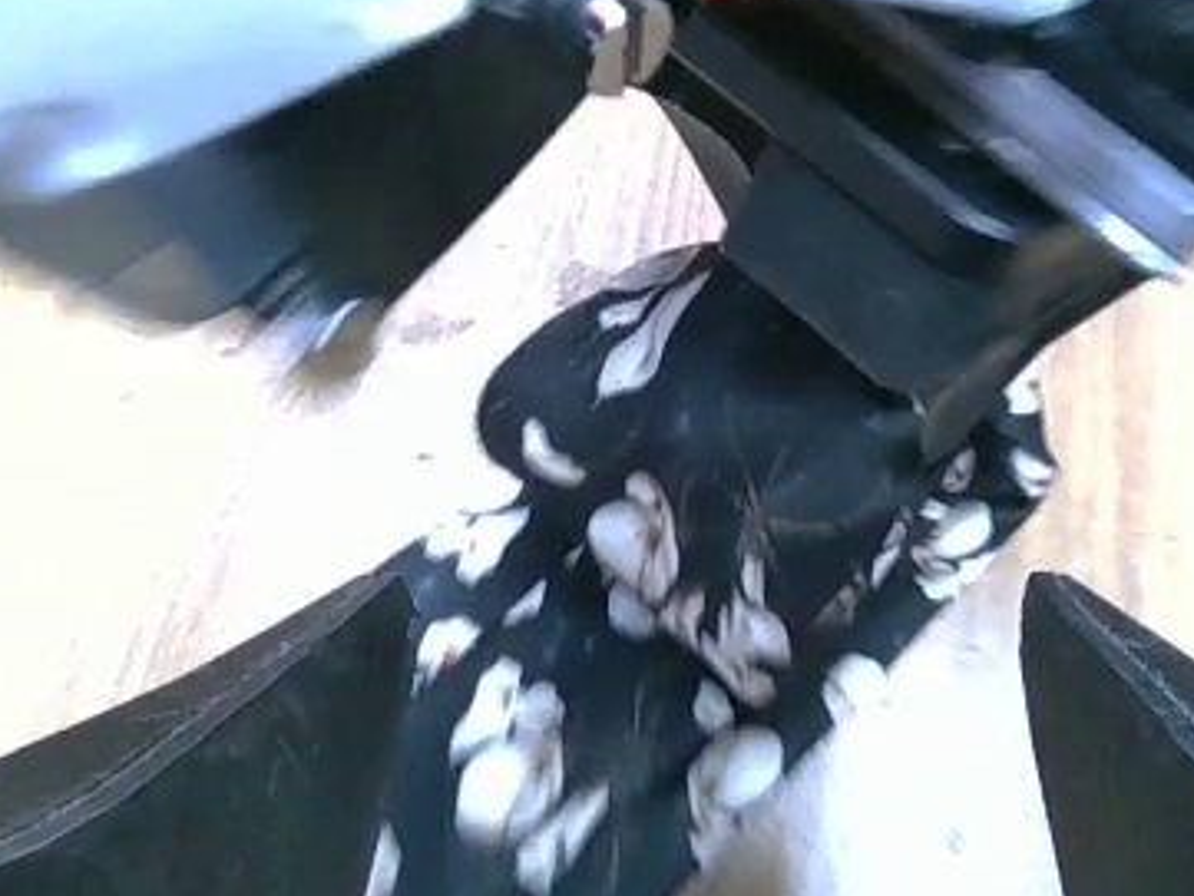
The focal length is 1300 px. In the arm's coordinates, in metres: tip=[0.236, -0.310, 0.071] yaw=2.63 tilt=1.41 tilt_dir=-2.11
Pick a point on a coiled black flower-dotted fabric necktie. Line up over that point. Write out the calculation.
Coiled black flower-dotted fabric necktie: pixel (729, 540)
Going straight down, the gripper lands at: (707, 605)
Error right in the image ~ 0.003 m
Error up in the image ~ 0.012 m
Image right, in the arm's axes = (cos(yaw), sin(yaw)) = (cos(2.63), sin(2.63)) = (-0.872, 0.490)
Image up, in the arm's axes = (-sin(yaw), cos(yaw)) = (-0.490, -0.872)
Move = error right * image right + error up * image up = 0.003 * (-0.872, 0.490) + 0.012 * (-0.490, -0.872) = (-0.008, -0.009) m
Goal = tip + move = (0.236, -0.310) + (-0.008, -0.009) = (0.228, -0.319) m
Distance to move = sqrt((-0.008)**2 + (-0.009)**2) = 0.012 m
Lined up before the move (within 0.02 m)? 0.012 < 0.02, so yes
